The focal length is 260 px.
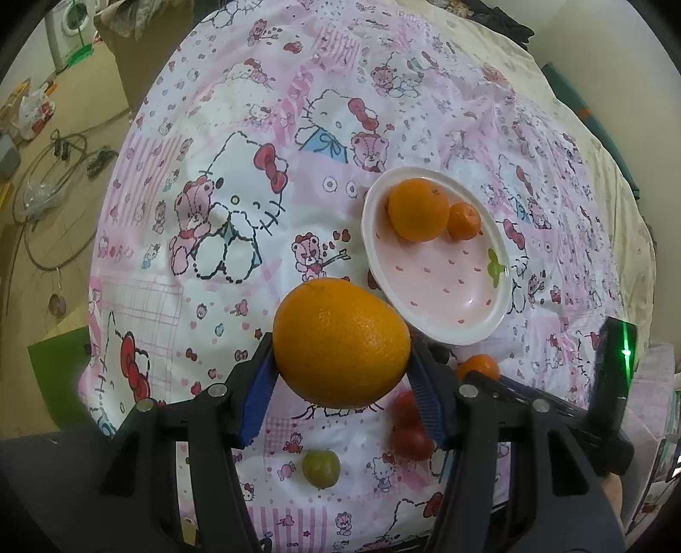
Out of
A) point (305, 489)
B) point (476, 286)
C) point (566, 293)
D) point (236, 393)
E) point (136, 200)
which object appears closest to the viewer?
point (236, 393)

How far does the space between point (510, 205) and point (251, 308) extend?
381 millimetres

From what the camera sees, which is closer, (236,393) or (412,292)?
(236,393)

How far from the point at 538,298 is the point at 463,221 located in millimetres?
193

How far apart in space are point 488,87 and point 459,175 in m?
0.330

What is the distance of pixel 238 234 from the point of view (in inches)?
7.24

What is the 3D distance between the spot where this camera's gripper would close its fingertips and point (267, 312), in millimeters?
70

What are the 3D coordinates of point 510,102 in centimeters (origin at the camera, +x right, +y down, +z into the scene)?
(38.3, -38.9, 41.0)

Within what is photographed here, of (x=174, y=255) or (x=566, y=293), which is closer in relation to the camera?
(x=174, y=255)

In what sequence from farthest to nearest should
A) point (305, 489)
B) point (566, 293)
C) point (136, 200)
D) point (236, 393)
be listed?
1. point (566, 293)
2. point (136, 200)
3. point (305, 489)
4. point (236, 393)

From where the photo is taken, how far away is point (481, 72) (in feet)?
1.671

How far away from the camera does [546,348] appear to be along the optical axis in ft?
0.905

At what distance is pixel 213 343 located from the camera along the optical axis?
15.9cm

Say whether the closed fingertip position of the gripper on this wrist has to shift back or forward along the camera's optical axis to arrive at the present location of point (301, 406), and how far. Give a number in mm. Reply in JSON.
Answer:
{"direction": "forward", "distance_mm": 40}

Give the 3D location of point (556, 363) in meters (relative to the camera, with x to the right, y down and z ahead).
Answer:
(0.317, 0.134, 0.274)

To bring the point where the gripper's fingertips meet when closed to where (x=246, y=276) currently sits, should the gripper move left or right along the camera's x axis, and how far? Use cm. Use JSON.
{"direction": "left", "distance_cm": 6.8}

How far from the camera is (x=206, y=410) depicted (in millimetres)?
63

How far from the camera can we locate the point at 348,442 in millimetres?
181

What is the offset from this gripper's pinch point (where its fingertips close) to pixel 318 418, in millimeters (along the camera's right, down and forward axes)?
(-18, 74, 44)

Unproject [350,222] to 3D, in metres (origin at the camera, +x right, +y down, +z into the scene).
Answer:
(0.008, -0.047, 0.238)

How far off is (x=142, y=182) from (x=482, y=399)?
304 mm

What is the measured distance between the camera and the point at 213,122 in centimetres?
20.6

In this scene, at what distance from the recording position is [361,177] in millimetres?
256

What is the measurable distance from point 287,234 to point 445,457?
25.4cm

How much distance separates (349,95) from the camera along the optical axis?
294 millimetres

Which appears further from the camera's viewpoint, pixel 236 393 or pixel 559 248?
pixel 559 248

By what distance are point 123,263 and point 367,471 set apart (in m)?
0.274
